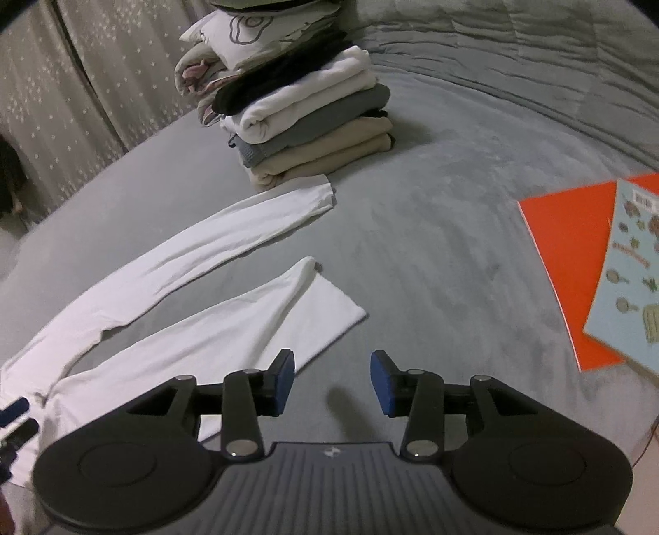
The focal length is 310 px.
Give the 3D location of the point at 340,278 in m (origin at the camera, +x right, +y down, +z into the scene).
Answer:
(0.007, -0.004, 0.249)

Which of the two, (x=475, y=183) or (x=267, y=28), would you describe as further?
(x=267, y=28)

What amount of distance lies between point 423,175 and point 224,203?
27.0cm

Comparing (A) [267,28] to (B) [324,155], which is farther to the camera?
(A) [267,28]

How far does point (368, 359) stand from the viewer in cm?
19.6

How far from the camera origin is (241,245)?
1.053ft

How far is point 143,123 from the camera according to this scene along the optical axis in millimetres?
1845

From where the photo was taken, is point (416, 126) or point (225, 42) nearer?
point (416, 126)

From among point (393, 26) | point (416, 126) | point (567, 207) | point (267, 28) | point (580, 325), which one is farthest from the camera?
point (267, 28)

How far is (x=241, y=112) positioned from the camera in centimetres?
29.1

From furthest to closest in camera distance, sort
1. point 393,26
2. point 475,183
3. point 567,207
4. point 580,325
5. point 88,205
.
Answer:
point 88,205 > point 393,26 > point 475,183 > point 567,207 > point 580,325

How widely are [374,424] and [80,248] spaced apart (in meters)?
0.749

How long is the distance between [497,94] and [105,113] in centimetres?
260.3

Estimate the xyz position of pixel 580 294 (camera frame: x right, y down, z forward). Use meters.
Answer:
(0.179, 0.008, 0.167)

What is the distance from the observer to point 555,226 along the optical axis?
8.08 inches

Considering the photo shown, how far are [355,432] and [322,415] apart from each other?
0.024 metres

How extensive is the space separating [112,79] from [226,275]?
2.493 metres

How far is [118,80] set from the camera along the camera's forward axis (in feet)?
4.958

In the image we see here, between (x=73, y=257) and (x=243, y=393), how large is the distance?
74.1 centimetres

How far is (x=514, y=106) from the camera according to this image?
0.337 m

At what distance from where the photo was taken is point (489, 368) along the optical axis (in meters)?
0.165

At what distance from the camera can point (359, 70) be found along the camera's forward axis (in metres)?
0.291

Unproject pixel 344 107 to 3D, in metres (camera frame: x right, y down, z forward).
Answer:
(0.015, -0.210, 0.324)
